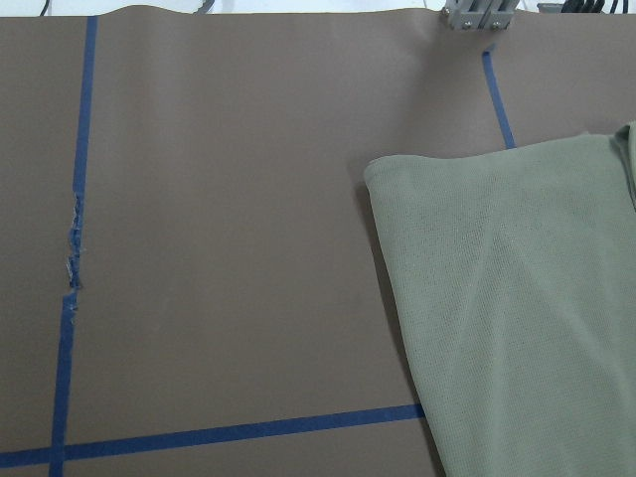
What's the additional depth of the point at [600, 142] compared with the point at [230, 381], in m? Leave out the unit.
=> 0.117
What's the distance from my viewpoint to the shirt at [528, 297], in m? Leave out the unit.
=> 0.389
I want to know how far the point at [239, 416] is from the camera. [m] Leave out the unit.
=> 0.334
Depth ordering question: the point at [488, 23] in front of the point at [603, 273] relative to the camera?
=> nope
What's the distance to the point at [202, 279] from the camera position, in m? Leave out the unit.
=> 0.369
